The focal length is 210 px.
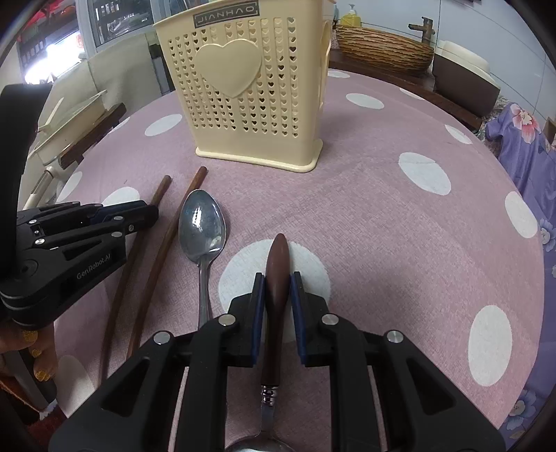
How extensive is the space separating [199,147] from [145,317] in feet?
0.58

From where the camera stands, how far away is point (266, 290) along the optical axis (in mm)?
116

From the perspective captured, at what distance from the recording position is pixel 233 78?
0.13 metres

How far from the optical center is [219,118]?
6.78 inches

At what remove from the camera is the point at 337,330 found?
2.67 inches

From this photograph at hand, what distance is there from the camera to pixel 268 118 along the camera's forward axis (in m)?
0.16

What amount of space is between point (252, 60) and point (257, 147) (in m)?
0.08

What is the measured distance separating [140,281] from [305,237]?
128 millimetres

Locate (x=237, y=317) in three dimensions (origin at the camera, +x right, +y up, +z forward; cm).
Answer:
(-1.5, -3.7, 7.8)

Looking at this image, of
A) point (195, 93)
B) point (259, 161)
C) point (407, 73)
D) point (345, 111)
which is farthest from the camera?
point (407, 73)

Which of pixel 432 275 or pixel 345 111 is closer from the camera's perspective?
pixel 432 275

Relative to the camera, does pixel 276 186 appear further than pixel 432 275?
Yes

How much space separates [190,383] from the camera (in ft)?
0.14

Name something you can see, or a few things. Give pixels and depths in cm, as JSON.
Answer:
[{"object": "perforated cream plastic holder", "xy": [250, 90], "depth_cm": 14.2}, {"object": "brown wooden-handled utensil", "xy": [277, 264], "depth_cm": 12.5}]

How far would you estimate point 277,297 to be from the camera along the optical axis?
0.11m

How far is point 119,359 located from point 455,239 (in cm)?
28.1

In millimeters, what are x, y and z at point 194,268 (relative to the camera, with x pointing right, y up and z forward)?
(-58, -30, 139)

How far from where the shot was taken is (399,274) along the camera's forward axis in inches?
5.02
